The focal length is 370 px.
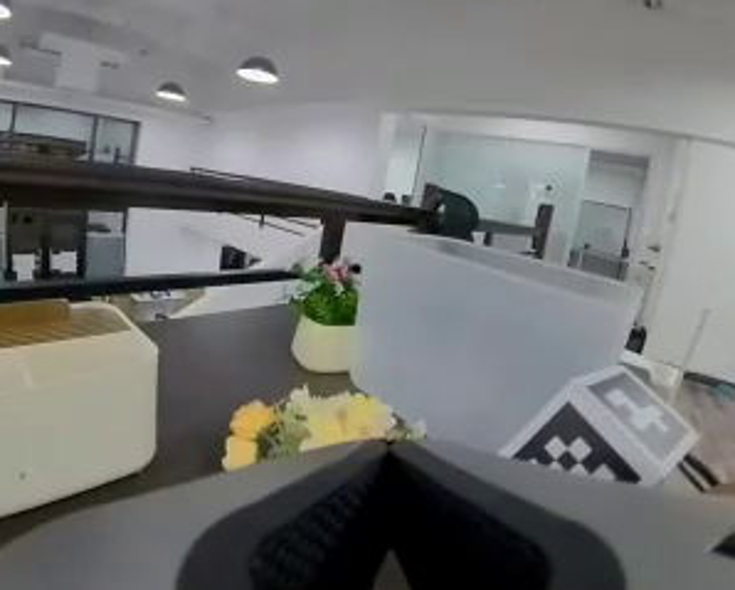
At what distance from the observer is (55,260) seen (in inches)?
231.56

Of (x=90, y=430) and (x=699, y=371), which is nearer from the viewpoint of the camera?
(x=90, y=430)

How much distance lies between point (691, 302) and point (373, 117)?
4137 mm

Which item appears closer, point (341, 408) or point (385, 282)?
point (341, 408)

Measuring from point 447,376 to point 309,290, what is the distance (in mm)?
261

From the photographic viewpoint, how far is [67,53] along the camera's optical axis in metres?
3.63

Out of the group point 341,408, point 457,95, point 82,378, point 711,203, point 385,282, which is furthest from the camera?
point 457,95

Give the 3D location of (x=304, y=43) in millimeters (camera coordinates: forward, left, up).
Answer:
(4536, 915, 3558)

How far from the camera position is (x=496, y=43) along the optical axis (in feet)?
10.64

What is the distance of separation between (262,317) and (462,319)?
485 millimetres

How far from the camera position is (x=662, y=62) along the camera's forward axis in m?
2.42

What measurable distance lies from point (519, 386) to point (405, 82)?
14.498 feet

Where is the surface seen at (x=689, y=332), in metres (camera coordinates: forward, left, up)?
(2.810, -2.982, -0.409)

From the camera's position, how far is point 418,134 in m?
5.15

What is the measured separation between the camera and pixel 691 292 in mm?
2758

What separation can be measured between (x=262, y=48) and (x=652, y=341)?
6447 mm

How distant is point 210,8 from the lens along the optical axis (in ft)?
12.93

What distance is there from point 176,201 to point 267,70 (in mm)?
3829

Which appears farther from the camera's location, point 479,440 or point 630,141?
point 630,141

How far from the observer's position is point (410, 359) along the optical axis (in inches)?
18.70

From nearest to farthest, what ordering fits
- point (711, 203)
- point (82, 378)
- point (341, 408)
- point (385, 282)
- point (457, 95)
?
1. point (82, 378)
2. point (341, 408)
3. point (385, 282)
4. point (711, 203)
5. point (457, 95)

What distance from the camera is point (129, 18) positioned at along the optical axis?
401.0 centimetres

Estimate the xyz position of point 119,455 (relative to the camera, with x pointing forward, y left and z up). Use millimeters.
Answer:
(300, 229, -153)
